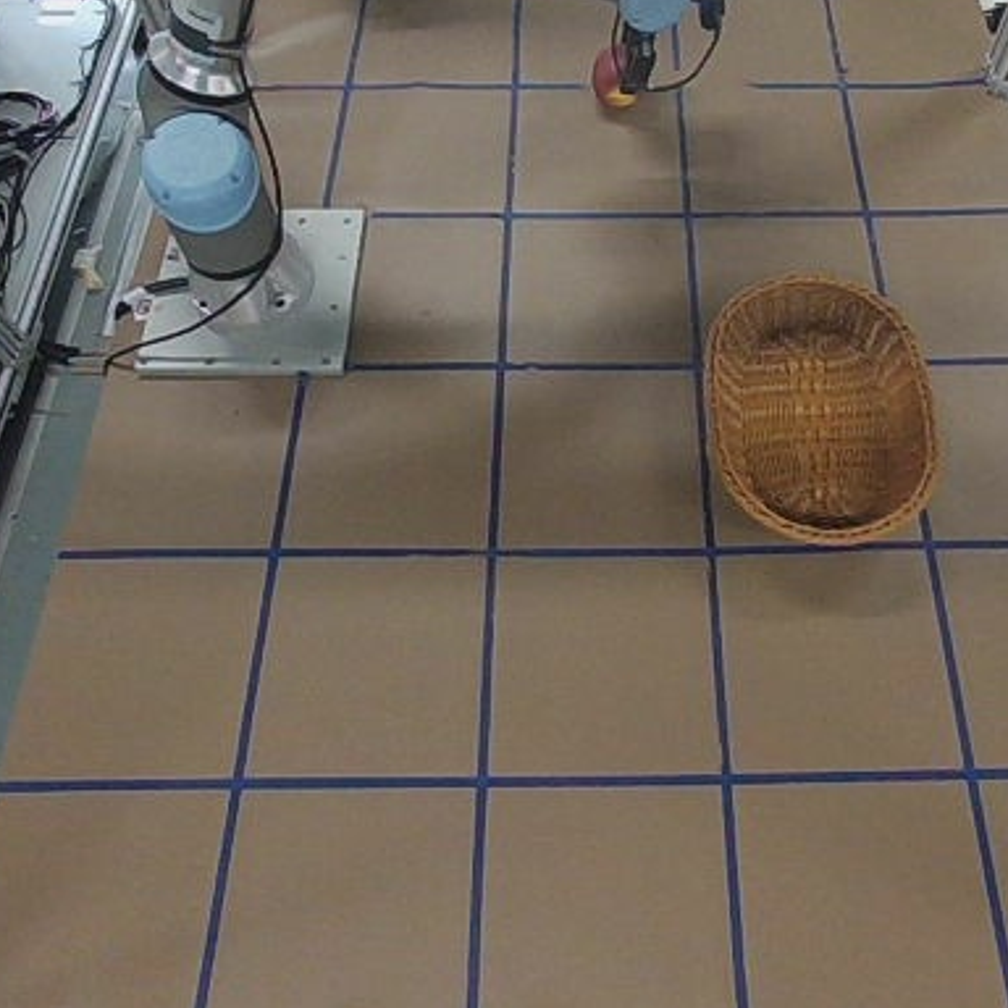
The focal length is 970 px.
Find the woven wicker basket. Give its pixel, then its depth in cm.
(822, 410), 112.7 cm
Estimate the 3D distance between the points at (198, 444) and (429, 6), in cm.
79.8
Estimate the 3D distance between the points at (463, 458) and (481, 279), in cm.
25.8
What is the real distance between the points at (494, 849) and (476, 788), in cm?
5.7
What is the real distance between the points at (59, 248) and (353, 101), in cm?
110.3
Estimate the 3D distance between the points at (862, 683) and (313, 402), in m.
0.694
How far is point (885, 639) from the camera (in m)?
1.009
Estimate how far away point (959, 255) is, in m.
1.258
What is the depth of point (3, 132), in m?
2.258
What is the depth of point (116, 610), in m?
1.030
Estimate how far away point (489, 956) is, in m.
0.872
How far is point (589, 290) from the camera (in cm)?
123.7
